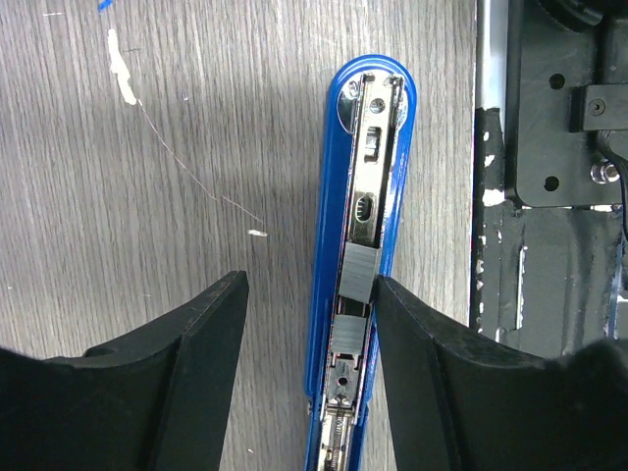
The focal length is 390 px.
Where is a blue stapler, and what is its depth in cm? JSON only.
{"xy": [371, 98], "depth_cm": 13.8}
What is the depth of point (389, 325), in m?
0.122
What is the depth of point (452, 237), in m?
0.172
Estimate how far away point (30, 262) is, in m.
0.179
